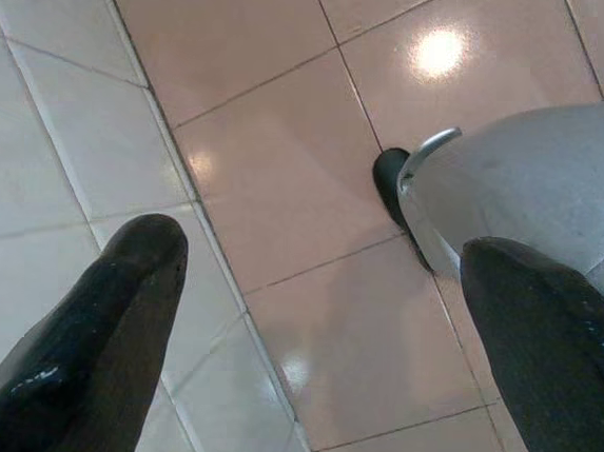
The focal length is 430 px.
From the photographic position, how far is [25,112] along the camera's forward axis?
0.44 metres

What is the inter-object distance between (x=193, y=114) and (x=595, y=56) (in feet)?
1.84

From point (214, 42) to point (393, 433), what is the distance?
0.67 meters

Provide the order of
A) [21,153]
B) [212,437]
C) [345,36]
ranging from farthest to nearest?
[345,36]
[212,437]
[21,153]

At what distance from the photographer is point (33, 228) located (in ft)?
1.29

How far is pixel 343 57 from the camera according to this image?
61.6 centimetres

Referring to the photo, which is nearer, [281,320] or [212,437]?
[212,437]

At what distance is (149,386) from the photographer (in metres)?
0.08

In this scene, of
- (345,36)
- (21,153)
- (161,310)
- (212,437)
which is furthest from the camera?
(345,36)

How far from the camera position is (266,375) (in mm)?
711

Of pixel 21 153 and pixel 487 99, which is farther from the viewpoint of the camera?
pixel 487 99

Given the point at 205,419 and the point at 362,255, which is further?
the point at 362,255

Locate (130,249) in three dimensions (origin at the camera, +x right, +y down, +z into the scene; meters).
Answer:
(-0.031, 0.004, 0.078)

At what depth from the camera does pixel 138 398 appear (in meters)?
0.07

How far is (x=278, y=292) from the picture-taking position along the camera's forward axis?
68.3 cm

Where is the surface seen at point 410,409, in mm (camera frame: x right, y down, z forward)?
(169, 286, 674)

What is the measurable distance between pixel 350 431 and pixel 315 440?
0.196 ft

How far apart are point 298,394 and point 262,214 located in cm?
29.9

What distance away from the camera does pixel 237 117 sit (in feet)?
2.14

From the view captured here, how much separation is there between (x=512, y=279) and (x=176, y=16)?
0.69 meters

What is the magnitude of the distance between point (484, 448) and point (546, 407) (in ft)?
2.34

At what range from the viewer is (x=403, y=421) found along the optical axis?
2.223 feet

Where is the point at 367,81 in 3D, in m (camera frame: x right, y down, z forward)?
(0.094, -0.208, 0.616)
